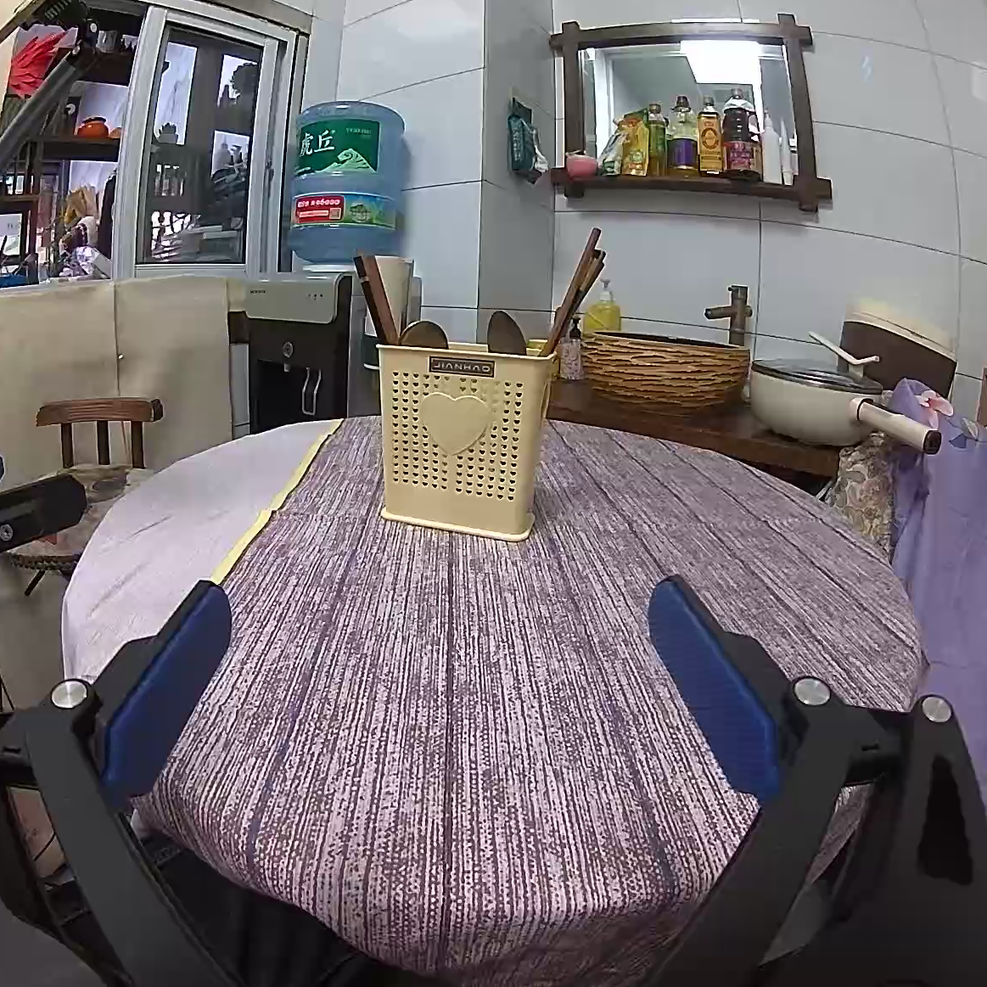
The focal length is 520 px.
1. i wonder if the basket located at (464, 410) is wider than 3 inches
yep
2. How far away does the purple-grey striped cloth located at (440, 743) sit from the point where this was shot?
It's about 21.3 centimeters away.
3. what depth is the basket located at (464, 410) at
Around 41.4 centimeters.
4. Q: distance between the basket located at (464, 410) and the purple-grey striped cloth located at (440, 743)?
The distance is about 26.0 centimeters.
